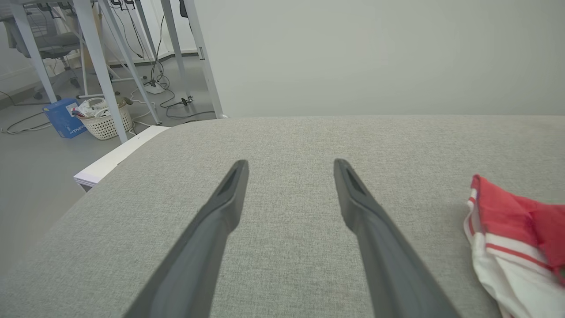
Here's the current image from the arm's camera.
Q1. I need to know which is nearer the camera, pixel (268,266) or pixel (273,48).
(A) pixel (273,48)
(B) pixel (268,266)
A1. B

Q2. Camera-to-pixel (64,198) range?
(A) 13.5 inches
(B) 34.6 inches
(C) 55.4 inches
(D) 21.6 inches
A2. B

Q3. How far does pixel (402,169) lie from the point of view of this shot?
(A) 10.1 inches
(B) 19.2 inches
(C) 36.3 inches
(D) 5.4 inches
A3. A

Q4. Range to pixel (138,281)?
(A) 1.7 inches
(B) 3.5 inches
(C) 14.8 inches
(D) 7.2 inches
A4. D

